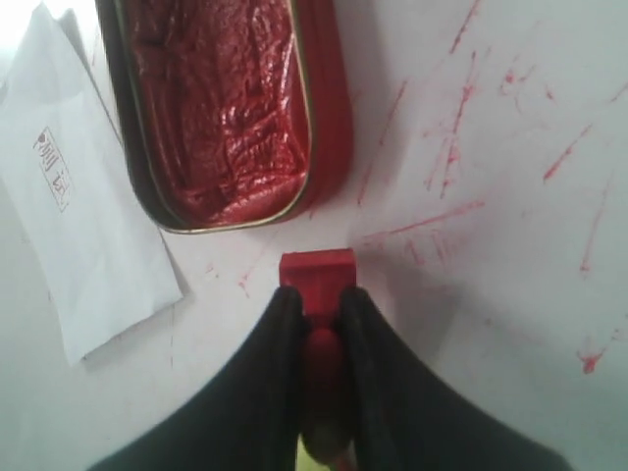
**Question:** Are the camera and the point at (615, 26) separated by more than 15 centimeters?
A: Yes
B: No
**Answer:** B: No

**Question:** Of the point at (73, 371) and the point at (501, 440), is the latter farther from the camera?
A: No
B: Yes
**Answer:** A: No

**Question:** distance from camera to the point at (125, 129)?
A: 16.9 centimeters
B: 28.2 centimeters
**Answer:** A: 16.9 centimeters

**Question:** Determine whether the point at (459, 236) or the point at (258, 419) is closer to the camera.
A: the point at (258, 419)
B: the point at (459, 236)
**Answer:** A: the point at (258, 419)

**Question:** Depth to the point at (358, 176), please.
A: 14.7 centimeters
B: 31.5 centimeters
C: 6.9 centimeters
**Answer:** A: 14.7 centimeters

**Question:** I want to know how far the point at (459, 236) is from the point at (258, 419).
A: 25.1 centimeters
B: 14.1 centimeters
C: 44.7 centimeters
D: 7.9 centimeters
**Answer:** D: 7.9 centimeters

